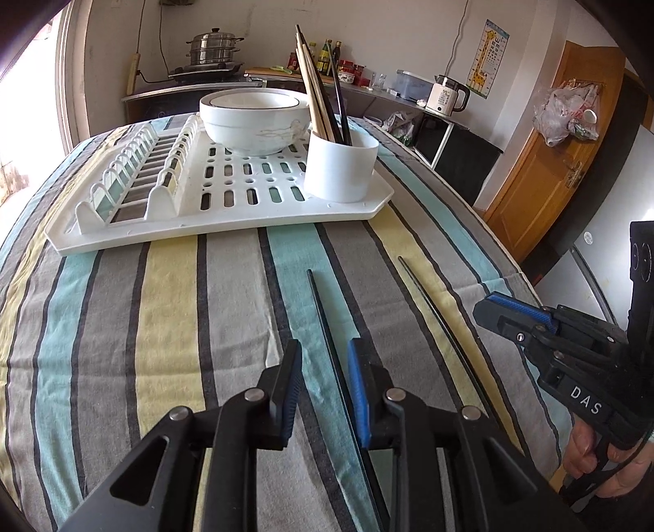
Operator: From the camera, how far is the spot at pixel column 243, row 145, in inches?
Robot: The spot at pixel column 243, row 145 sits about 10.0 inches away.
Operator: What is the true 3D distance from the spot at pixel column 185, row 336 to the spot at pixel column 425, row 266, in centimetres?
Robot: It comes to 20.7 centimetres.
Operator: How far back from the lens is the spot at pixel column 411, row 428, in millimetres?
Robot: 61 millimetres, roughly.
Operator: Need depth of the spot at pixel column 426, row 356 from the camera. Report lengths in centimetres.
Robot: Depth: 16.3 centimetres.
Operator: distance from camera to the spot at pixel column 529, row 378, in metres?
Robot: It's 0.165 metres away.
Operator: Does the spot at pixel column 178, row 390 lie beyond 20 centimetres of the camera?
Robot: no
